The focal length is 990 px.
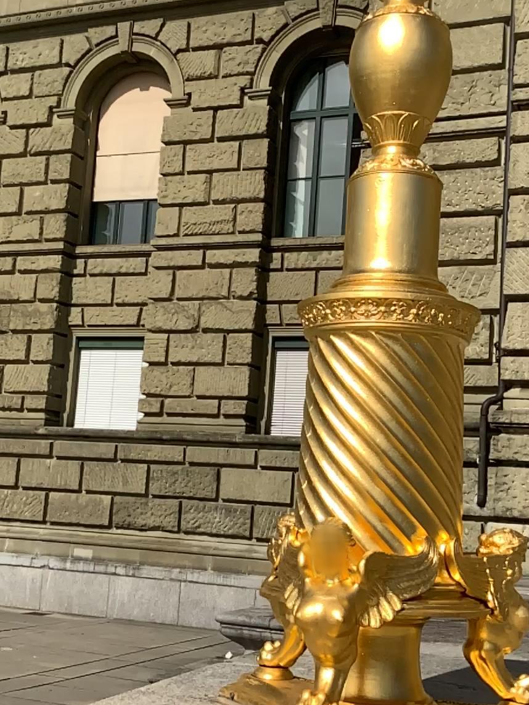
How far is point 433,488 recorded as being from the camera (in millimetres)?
2157

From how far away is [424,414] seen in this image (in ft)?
7.13

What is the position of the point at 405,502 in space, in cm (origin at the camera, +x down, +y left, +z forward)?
(32, -31, 212)

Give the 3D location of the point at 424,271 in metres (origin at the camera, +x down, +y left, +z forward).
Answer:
(-0.18, -0.36, 2.24)

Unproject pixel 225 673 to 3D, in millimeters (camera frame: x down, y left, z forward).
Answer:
(876, 106, 2672)

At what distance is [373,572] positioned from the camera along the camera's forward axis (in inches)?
78.6

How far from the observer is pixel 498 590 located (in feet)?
7.45

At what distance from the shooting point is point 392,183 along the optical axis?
87.2 inches

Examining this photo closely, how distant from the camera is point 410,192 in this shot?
2214mm

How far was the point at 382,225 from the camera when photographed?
222cm

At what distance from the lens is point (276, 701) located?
2277 millimetres

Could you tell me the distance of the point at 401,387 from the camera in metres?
2.16
